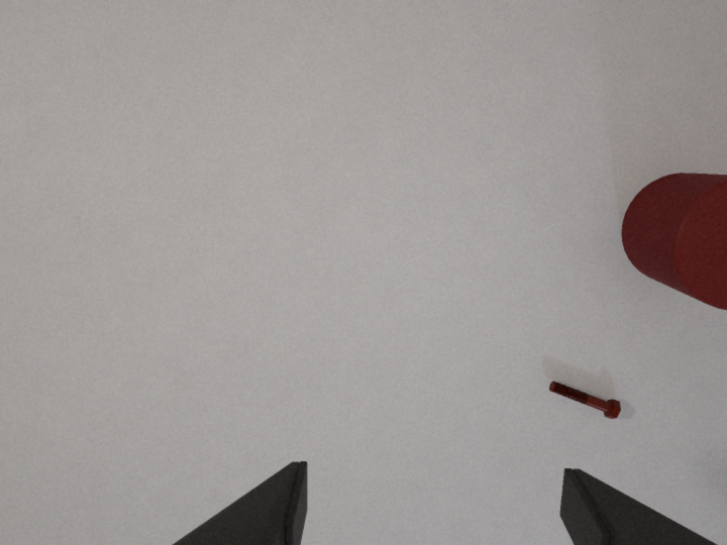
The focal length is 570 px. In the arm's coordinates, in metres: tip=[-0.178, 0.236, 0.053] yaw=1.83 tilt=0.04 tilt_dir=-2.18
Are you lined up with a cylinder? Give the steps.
Cylinder: at (682, 234)
Where the gripper would land: (413, 330)
Offset right in the image: about 0.105 m
Offset up in the image: about 0.061 m
Image right, in the arm's axes = (cos(yaw), sin(yaw)) = (cos(1.83), sin(1.83)) = (-0.256, 0.967)
Image up, in the arm's axes = (-sin(yaw), cos(yaw)) = (-0.967, -0.256)
Move = offset right * image right + offset up * image up = 0.105 * (-0.256, 0.967) + 0.061 * (-0.967, -0.256) = (-0.086, 0.086) m
New position = tip + move = (-0.178, 0.236) + (-0.086, 0.086) = (-0.264, 0.322) m
Length of the move = sqrt((-0.086)^2 + 0.086^2) = 0.122 m
Lined up (within 0.02 m)? 0.122 >= 0.02, so no
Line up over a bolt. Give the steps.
Bolt: at (588, 400)
Where the gripper would land: (413, 330)
Offset right in the image: about 0.091 m
Offset up in the image: about -0.034 m
Image right, in the arm's axes = (cos(yaw), sin(yaw)) = (cos(1.83), sin(1.83)) = (-0.256, 0.967)
Image up, in the arm's axes = (-sin(yaw), cos(yaw)) = (-0.967, -0.256)
Move = offset right * image right + offset up * image up = 0.091 * (-0.256, 0.967) + (-0.034) * (-0.967, -0.256) = (0.010, 0.097) m
New position = tip + move = (-0.178, 0.236) + (0.010, 0.097) = (-0.168, 0.333) m
Length of the move = sqrt(0.010^2 + 0.097^2) = 0.098 m
Lined up already (within 0.02 m)? 0.098 >= 0.02, so no
